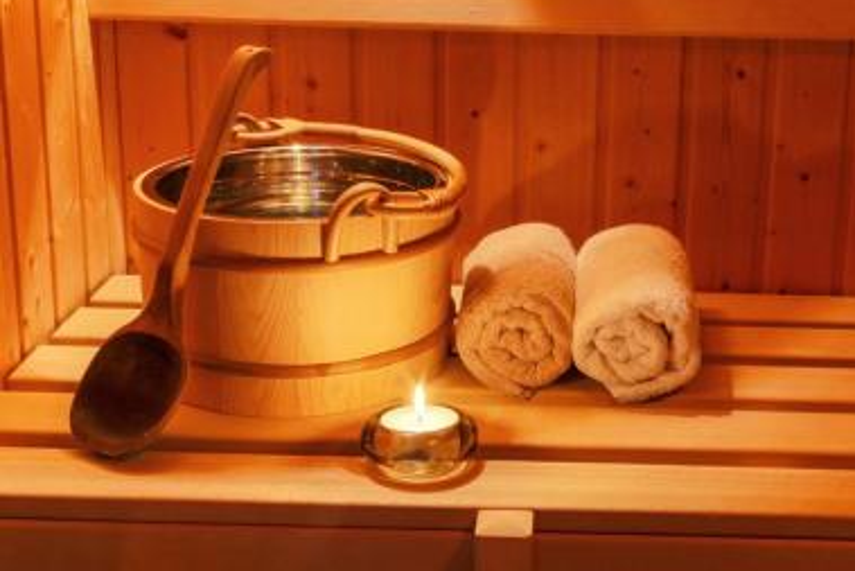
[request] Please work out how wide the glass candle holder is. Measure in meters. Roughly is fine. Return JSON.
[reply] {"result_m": 0.1}
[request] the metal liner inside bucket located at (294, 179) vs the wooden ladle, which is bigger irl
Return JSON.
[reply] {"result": "wooden ladle"}
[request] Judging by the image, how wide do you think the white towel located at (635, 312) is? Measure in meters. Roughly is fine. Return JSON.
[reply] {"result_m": 0.1}
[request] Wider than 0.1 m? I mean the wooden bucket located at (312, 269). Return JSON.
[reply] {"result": true}
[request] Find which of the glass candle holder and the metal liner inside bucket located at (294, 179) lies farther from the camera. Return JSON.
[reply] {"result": "metal liner inside bucket"}
